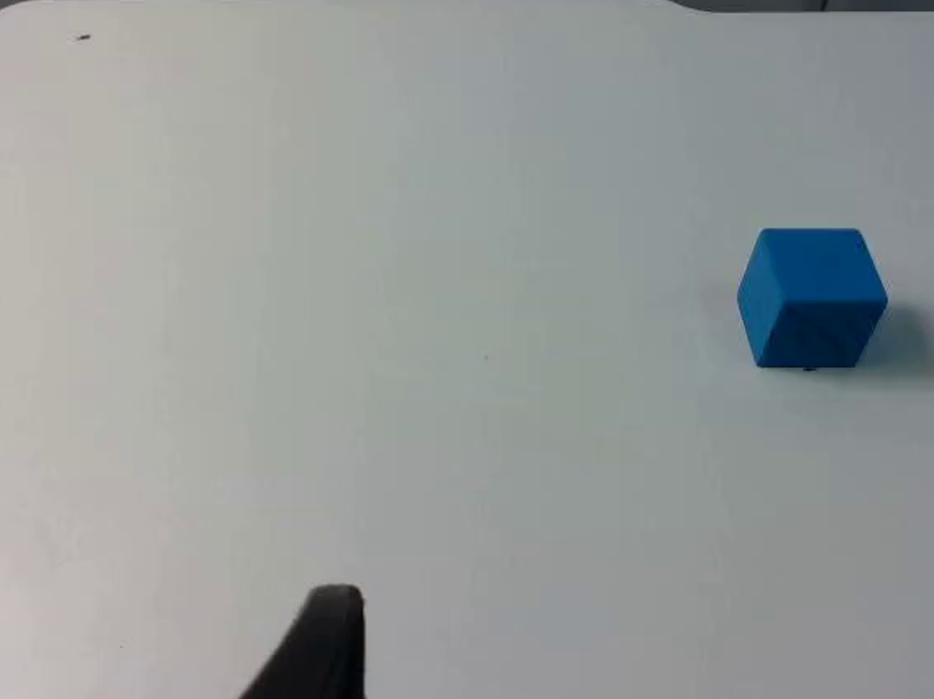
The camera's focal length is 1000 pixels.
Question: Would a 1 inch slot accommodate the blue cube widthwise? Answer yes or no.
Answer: No.

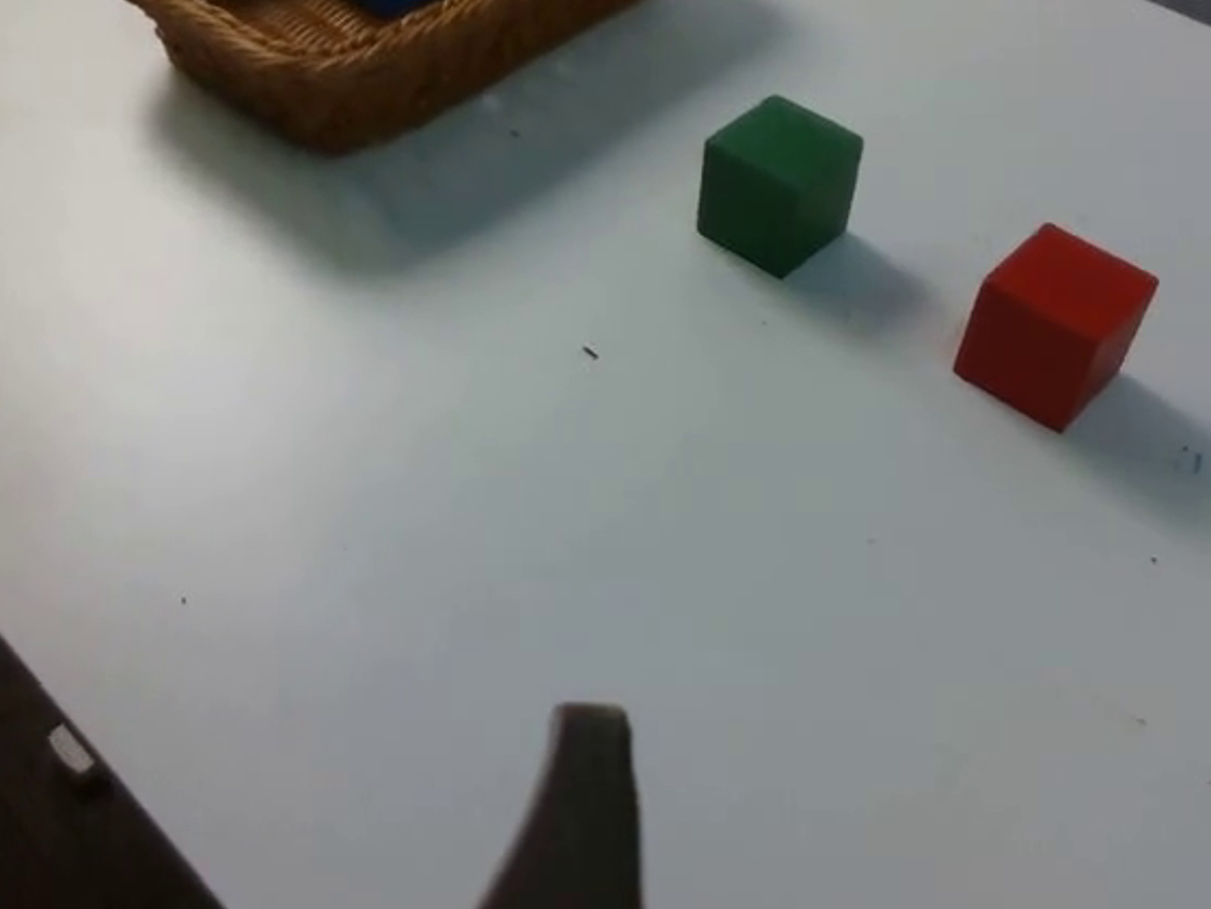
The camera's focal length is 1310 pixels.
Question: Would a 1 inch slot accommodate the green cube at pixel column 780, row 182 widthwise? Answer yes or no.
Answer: No.

